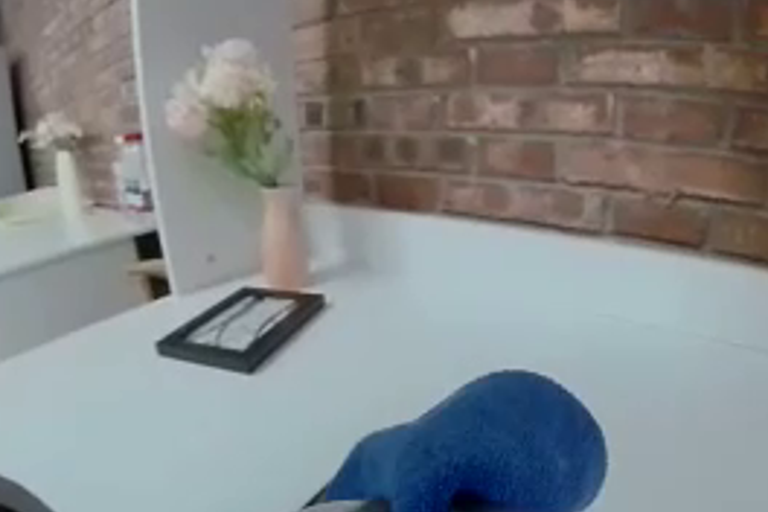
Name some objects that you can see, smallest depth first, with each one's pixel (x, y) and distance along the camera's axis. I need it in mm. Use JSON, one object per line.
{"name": "black picture frame", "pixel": [181, 344], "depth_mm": 382}
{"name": "white flower bouquet", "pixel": [225, 106], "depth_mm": 394}
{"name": "pink vase", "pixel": [283, 260], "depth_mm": 519}
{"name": "white flower bouquet", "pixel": [50, 132], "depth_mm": 1148}

